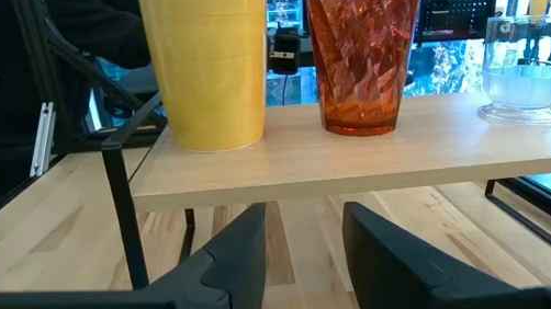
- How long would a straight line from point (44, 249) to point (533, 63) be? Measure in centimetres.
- It's about 53.8 cm.
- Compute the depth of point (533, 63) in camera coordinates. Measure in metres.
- About 0.283 m.
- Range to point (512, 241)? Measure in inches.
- Somewhere near 15.5 in.
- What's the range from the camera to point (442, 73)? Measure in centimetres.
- Roughly 355.3 cm from the viewpoint.
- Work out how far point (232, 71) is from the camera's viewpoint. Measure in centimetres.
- Depth: 25.0 cm.
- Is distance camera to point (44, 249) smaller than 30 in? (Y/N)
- Y.
